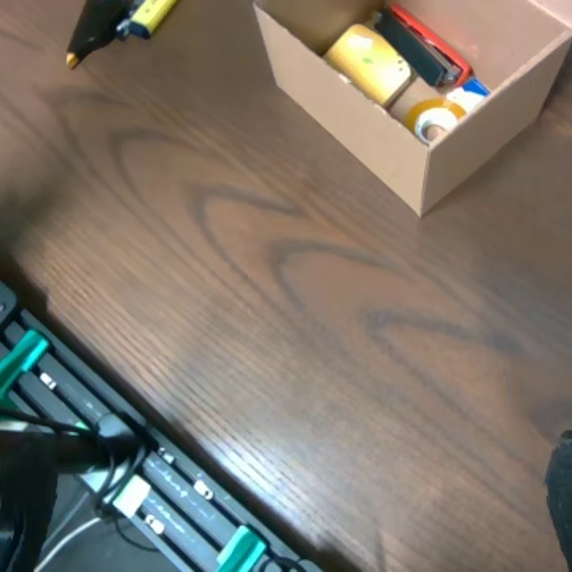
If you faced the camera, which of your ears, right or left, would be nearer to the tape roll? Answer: left
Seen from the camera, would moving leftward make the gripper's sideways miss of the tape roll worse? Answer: yes
